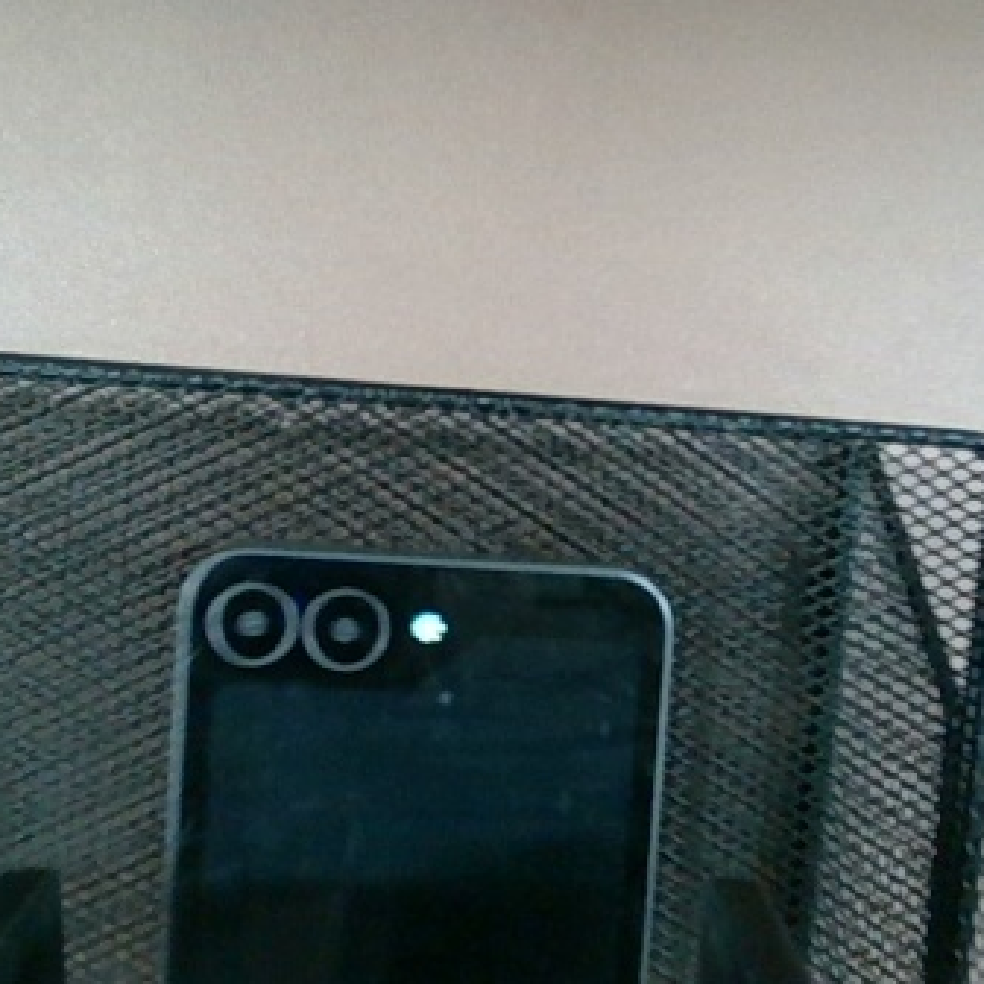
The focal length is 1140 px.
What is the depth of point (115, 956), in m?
0.245
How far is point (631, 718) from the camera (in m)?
0.169
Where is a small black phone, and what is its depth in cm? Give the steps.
Pixel: (411, 836)
Opposite edges: (172, 828), (651, 853)
Size in pixels = √((651 - 172)² + (853 - 828)²) = 480 px
Real size ≈ 7.1 cm
Depth = focal length · real size / size in pixels = 1140 · 7.1 / 480 = 16.9 cm
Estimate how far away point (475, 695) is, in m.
0.166
